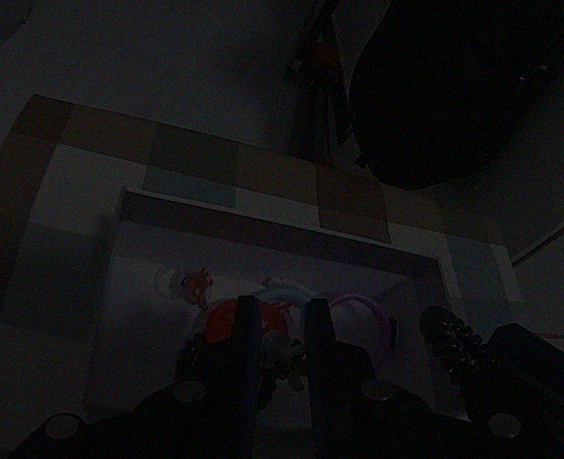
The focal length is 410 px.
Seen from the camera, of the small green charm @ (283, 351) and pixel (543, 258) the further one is pixel (543, 258).
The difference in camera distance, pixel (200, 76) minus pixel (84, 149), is 74.3 centimetres.
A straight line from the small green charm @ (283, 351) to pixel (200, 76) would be 98.9 centimetres long.
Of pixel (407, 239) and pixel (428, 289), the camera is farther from pixel (407, 239).
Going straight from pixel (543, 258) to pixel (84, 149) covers 55.8 centimetres.
